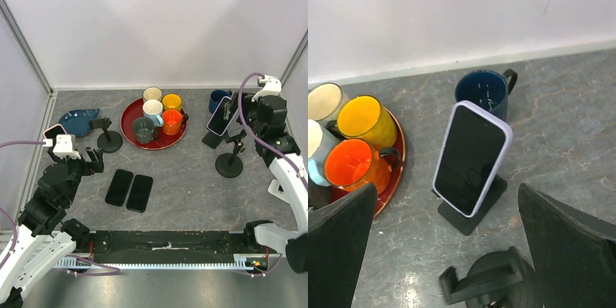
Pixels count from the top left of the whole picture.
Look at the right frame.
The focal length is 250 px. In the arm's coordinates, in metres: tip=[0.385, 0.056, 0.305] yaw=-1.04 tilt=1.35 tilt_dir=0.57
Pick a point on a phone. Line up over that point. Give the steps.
Phone: at (472, 157)
Spot straight below the gripper: (484, 248)
Offset right in the picture: about 0.005 m, ignoring height (the point only appears left of the landing spot because of the viewpoint)
Offset up in the picture: about 0.083 m
Picture right, in the arm's axes = (cos(yaw), sin(yaw)) = (cos(-1.04), sin(-1.04)) = (0.506, -0.862)
Picture up, in the arm's axes = (-sin(yaw), cos(yaw)) = (0.862, 0.506)
Move = offset right * picture right + offset up * picture up = 0.005 * (0.506, -0.862) + 0.083 * (0.862, 0.506) = (0.074, 0.038) m
New position = tip + move = (0.385, 0.056) + (0.074, 0.038) = (0.459, 0.094) m
Distance to move = sqrt(0.074^2 + 0.038^2) = 0.083 m
Already lined up (within 0.02 m)? 0.083 >= 0.02, so no
